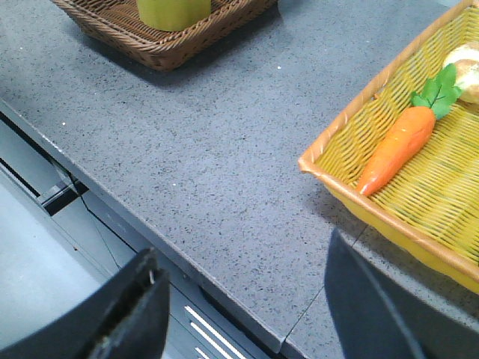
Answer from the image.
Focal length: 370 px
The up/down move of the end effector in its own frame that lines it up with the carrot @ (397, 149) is 40mm down.
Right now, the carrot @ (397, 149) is 306mm from the gripper tips.
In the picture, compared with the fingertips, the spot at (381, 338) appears lower.
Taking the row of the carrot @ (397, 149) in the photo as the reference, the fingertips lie below it.
